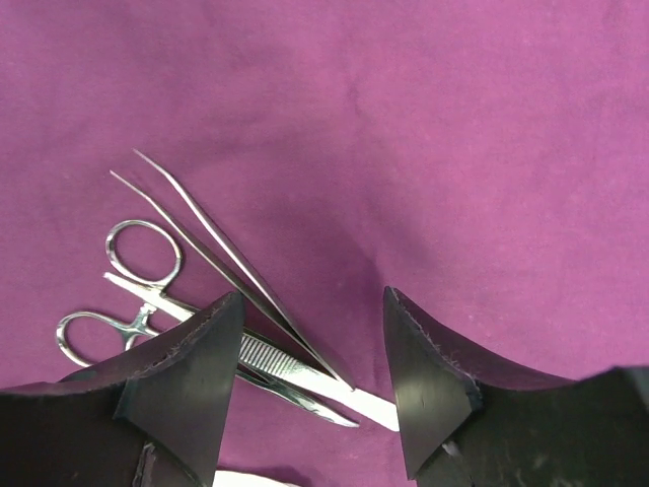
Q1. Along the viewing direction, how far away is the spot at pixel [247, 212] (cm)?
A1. Approximately 14.6 centimetres.

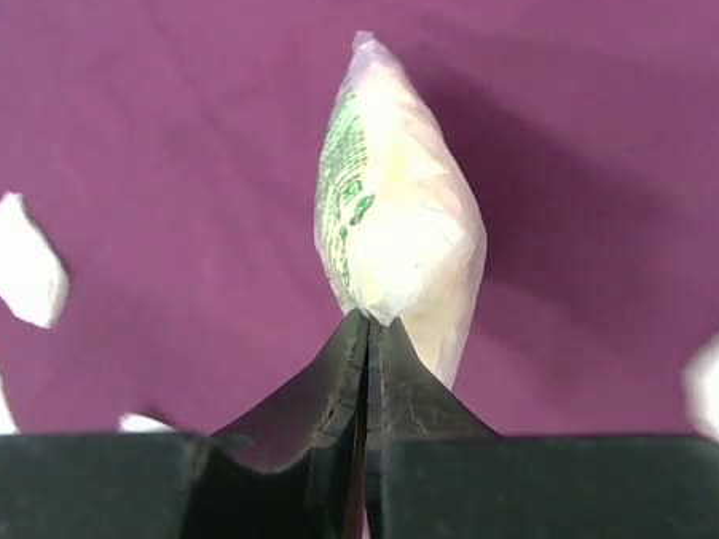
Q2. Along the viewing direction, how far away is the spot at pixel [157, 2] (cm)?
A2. Approximately 28.9 centimetres.

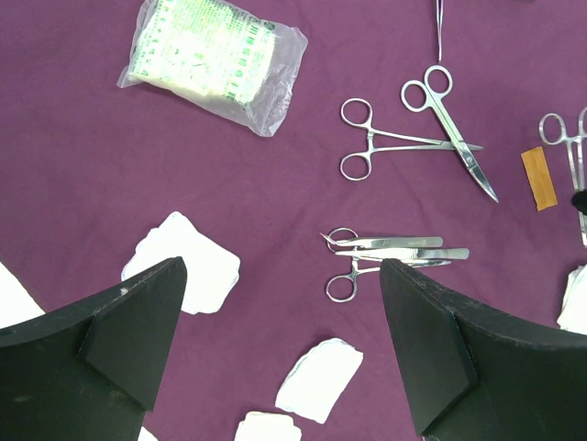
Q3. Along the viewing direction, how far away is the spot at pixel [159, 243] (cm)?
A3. Approximately 28.4 centimetres.

